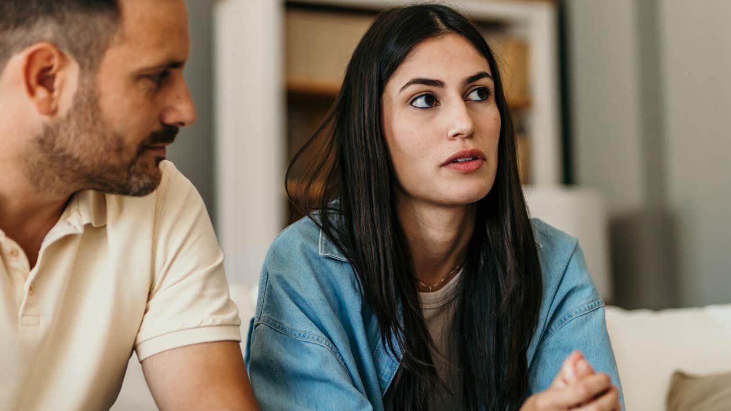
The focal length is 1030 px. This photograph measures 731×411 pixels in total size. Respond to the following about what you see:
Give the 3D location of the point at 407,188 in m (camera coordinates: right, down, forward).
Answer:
(0.06, -0.03, 1.53)

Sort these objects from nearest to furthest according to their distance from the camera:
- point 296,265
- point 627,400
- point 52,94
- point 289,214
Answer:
point 52,94
point 296,265
point 627,400
point 289,214

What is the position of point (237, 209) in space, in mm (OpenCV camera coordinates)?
(-411, 12, 3304)

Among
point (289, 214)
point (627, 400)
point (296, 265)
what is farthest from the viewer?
point (289, 214)

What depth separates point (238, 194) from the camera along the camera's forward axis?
10.8ft

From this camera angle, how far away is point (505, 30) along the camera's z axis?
12.1 feet

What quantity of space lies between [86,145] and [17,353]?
0.84 ft

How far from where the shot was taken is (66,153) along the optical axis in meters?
1.18

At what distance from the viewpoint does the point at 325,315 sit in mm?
1390

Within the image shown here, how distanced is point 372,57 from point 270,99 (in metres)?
1.65

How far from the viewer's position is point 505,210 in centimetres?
156

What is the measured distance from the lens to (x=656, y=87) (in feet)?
11.2

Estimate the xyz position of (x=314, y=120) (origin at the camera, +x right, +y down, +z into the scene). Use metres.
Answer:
(-0.17, -0.28, 3.44)

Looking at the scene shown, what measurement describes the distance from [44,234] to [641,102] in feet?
8.20

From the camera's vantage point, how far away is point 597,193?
3.36 m

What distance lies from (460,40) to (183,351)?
2.08ft

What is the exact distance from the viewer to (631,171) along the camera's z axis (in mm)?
3415

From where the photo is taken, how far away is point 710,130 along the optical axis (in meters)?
3.20

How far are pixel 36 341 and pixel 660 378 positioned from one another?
121 centimetres

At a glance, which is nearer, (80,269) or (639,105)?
(80,269)

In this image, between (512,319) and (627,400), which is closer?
(512,319)

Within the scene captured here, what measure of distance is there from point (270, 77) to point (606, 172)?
3.89 ft

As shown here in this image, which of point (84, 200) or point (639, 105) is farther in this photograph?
point (639, 105)
